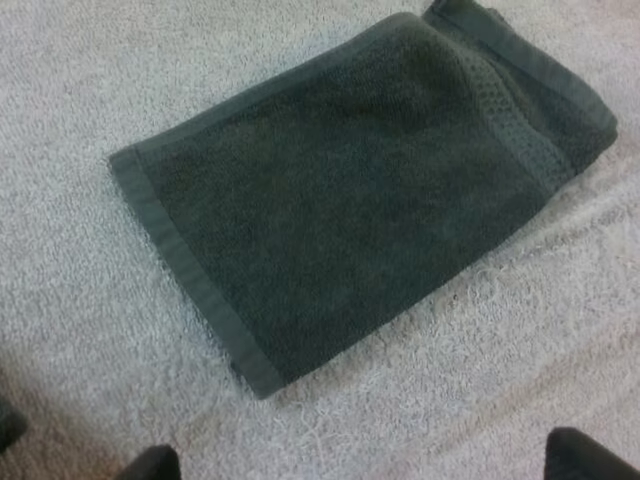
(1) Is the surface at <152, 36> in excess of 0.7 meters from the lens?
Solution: no
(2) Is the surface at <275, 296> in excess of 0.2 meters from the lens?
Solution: yes
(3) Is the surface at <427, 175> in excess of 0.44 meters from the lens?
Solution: no
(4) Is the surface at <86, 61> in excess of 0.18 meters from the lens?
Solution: yes
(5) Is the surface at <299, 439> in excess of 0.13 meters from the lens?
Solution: yes
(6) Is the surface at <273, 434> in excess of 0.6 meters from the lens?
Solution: no
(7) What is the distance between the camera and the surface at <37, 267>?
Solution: 0.277 meters
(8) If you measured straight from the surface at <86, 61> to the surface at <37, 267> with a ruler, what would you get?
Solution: 0.109 meters
